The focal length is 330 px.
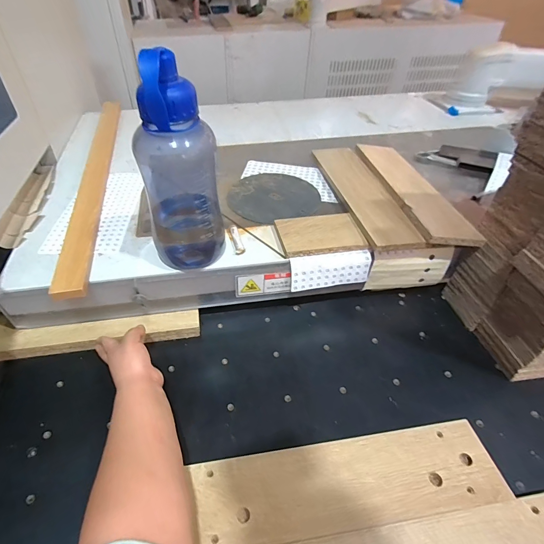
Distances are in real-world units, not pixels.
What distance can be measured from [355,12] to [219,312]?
2.483m

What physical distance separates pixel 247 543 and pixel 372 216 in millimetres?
494

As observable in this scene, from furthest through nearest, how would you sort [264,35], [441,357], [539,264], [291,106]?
1. [264,35]
2. [291,106]
3. [441,357]
4. [539,264]

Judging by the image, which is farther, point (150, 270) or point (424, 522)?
point (150, 270)

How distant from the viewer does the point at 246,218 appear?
61.1cm

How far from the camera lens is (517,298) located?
494 mm

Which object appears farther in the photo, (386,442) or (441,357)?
(441,357)

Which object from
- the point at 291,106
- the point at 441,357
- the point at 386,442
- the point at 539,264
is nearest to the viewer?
the point at 386,442

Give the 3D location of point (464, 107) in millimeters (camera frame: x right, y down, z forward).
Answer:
(556, -477, 1055)

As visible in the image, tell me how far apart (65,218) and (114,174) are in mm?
159

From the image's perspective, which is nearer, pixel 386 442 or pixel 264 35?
pixel 386 442

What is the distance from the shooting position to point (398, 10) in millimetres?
2282

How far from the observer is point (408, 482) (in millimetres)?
379

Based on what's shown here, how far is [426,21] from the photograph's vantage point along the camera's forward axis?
86.96 inches

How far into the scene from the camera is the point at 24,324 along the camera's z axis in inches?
19.38

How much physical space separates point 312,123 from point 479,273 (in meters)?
0.586

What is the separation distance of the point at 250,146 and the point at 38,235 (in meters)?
0.498

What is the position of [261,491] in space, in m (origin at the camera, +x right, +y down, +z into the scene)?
(-0.013, 0.250, 0.358)

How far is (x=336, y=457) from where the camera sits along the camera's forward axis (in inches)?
15.30

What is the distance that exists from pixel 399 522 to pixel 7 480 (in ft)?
1.520

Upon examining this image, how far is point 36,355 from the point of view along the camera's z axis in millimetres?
483

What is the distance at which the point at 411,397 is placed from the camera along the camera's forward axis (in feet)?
1.593

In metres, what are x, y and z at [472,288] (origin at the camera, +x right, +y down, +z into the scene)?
(0.325, 0.029, 0.570)
